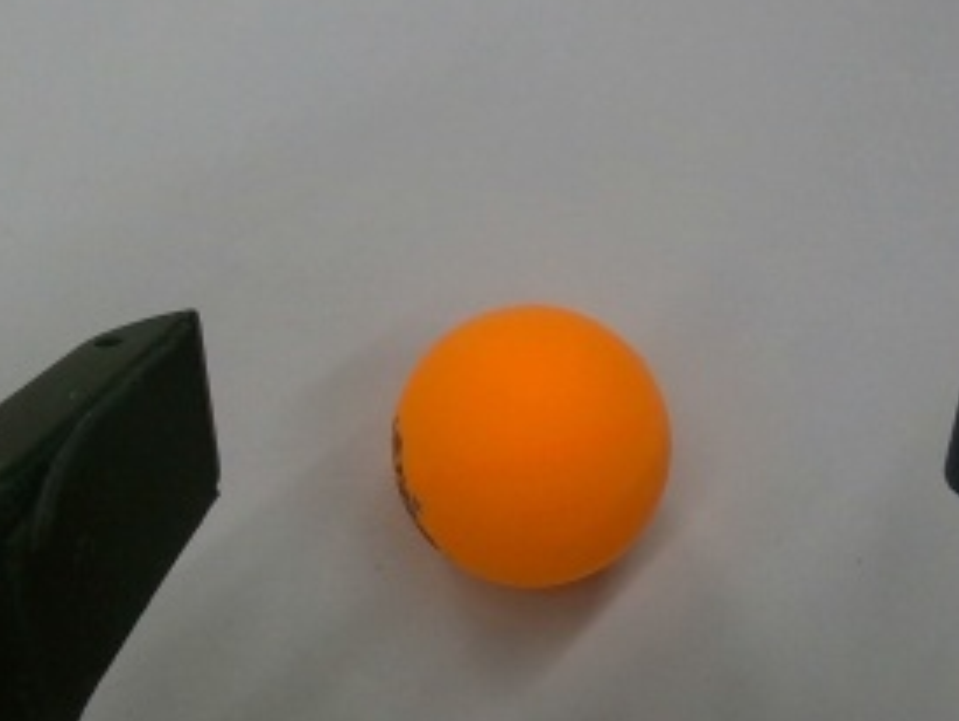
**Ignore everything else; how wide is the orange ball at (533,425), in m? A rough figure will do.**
approx. 0.04 metres

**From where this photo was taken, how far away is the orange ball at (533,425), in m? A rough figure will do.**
approx. 0.10 metres

